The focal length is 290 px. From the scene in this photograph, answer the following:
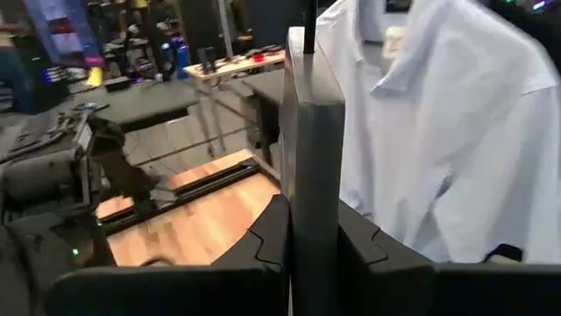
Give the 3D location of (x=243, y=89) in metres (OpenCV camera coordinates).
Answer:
(-0.168, -0.336, 1.387)

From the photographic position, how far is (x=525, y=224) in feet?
1.323

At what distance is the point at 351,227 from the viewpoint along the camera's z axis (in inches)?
3.01

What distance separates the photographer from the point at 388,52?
0.479 m

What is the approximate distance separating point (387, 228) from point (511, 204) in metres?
0.252

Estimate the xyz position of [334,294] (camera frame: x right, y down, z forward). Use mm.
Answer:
(16, 38, 79)

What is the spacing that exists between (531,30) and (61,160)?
56.0 cm

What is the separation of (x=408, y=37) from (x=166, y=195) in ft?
2.484

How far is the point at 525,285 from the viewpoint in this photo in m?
0.035

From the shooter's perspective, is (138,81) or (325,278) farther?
(138,81)

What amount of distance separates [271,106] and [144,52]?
742 mm

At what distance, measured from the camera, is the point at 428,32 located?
0.409 meters

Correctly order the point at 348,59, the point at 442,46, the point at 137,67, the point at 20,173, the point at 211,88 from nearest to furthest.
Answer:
the point at 20,173 → the point at 442,46 → the point at 348,59 → the point at 137,67 → the point at 211,88

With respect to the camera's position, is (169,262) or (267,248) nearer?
(267,248)

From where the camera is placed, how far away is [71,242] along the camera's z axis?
0.761ft

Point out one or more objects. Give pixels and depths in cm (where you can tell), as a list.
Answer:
- hanger (307, 175)
- shirt (438, 132): 44.3 cm

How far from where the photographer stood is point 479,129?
0.399 meters

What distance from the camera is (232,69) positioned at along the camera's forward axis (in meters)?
2.615
